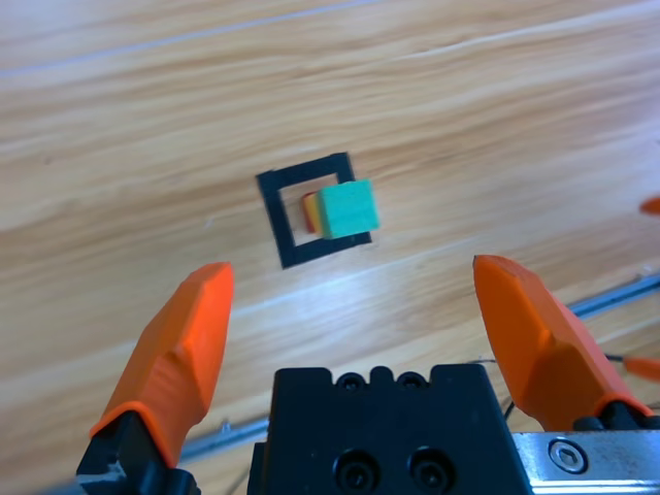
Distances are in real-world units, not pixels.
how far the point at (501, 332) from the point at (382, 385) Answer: 0.057 m
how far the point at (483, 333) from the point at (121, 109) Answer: 0.457 m
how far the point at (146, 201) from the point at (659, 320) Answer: 0.622 m
